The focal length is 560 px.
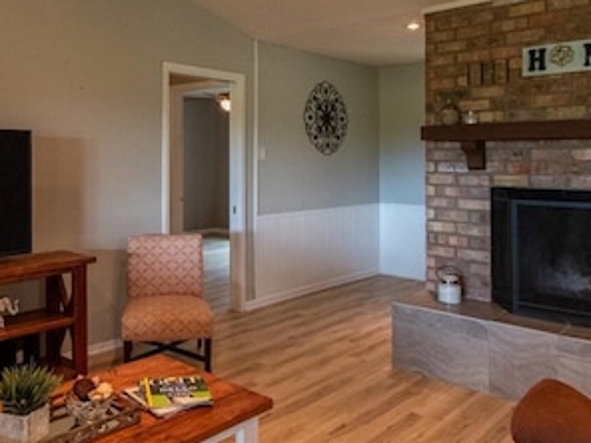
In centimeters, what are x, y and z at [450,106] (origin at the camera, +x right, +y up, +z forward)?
(102, 79, 386)

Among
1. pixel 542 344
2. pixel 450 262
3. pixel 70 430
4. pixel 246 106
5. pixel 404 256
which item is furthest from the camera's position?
pixel 404 256

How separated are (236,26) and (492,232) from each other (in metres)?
2.52

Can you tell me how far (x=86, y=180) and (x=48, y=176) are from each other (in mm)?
271

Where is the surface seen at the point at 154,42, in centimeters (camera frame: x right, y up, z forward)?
(-104, 131, 387)

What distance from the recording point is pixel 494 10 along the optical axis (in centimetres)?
366

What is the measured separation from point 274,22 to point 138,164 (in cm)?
161

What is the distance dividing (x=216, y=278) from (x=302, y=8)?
3.05m

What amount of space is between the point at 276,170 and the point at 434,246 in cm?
164

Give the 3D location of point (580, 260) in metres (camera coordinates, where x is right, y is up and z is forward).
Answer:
(1.60, -0.19, 3.52)

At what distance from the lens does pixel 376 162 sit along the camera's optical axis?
6382 mm

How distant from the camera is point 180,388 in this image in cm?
212

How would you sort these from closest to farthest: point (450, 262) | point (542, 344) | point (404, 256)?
point (542, 344) < point (450, 262) < point (404, 256)

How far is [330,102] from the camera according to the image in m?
5.67

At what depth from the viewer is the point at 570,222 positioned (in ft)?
11.6

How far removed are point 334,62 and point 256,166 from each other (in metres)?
1.60

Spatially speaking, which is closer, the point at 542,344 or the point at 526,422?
the point at 526,422

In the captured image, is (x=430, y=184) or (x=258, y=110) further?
(x=258, y=110)

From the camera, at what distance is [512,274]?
3.68 meters

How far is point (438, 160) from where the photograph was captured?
4.01 meters

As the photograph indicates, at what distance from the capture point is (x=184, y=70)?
4.15 meters

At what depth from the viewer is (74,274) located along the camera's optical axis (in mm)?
3117

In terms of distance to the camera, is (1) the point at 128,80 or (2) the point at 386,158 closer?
(1) the point at 128,80
